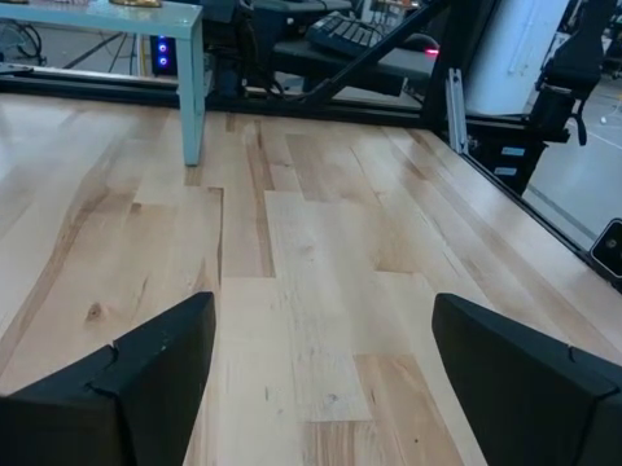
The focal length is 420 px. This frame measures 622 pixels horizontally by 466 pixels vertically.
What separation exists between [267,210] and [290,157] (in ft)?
0.449

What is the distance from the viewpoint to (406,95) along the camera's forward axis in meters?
0.847

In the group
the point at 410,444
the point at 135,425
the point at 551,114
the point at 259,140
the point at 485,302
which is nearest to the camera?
the point at 135,425

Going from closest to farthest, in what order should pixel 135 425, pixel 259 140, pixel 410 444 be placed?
pixel 135 425
pixel 410 444
pixel 259 140

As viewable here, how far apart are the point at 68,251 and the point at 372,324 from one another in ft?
0.735

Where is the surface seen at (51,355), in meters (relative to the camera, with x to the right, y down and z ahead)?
(-0.148, 0.070, 0.229)

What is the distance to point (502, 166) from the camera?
847 millimetres

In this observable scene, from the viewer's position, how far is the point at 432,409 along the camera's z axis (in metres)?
0.251

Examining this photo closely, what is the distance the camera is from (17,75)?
627 millimetres

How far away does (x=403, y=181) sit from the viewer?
0.489 metres

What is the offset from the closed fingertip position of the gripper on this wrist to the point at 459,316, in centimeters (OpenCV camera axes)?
(2.9, -0.1, -1.4)

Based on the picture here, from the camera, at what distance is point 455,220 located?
0.429 metres

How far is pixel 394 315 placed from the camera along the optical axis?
30.6 centimetres

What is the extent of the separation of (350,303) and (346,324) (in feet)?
0.068

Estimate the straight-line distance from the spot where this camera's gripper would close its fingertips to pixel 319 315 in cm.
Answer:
18.7

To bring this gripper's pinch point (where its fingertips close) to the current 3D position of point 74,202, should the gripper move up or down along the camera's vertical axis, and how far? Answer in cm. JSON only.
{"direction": "up", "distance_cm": 4.5}

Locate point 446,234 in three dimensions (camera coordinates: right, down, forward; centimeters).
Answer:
(12.8, 0.2, 40.5)

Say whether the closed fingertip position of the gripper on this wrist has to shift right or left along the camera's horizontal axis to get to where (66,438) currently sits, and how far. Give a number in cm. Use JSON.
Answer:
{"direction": "left", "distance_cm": 3.1}

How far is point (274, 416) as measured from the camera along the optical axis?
8.97 inches

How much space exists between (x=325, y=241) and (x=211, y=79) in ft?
1.457

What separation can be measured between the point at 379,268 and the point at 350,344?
0.086 m

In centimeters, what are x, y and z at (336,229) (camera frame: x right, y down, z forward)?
(2.2, -0.3, 37.7)

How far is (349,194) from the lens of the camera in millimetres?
431

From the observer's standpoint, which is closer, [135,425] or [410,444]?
[135,425]

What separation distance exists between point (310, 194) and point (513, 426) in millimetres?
349

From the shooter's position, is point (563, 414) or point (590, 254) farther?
point (590, 254)
